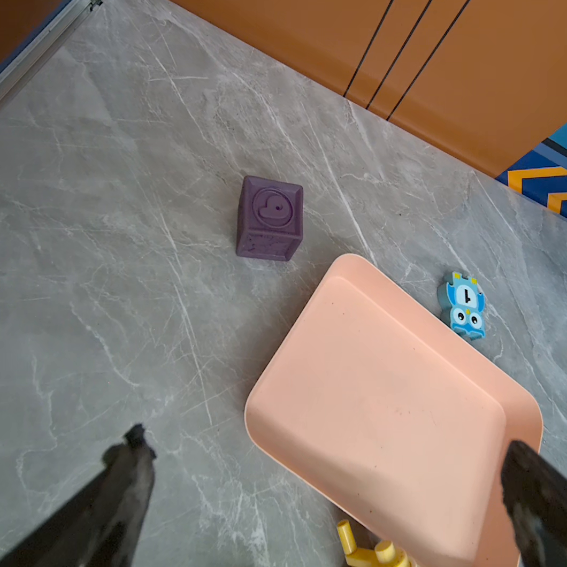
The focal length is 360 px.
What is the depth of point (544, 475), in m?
0.082
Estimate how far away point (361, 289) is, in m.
0.385
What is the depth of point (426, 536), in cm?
32.5
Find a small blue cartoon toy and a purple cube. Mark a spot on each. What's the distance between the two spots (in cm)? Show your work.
Small blue cartoon toy: at (461, 297), depth ≈ 41.7 cm
Purple cube: at (269, 235), depth ≈ 32.2 cm
Offset across the image ≈ 21.6 cm
Depth offset = 41.7 - 32.2 = 9.5 cm
Total distance = √(offset across the image² + depth offset²) = √(21.6² + 9.5²) = 23.6 cm
